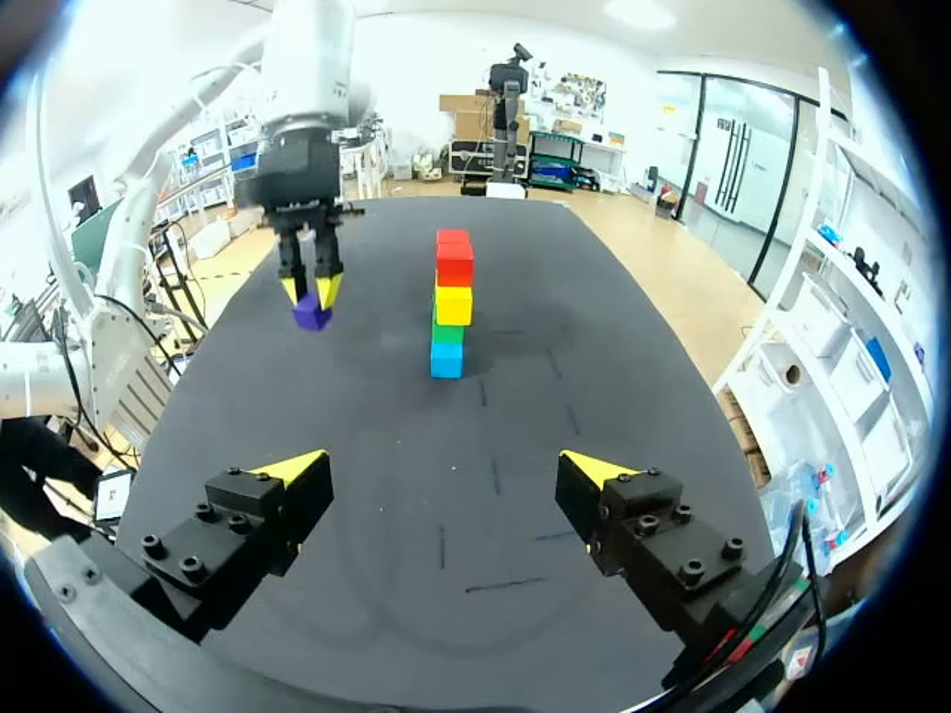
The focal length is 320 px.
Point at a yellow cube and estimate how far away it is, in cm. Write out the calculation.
Location: (453, 300)
Edges: (453, 287), (453, 324)
Apparent size = 324 - 287 = 37 px
Actual size: about 3.2 cm
Distance = focal length * actual size / apparent size = 320 * 3.2 / 37 = 27.7 cm
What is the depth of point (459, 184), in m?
3.52
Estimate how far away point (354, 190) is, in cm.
294.4
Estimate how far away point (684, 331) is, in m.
1.64
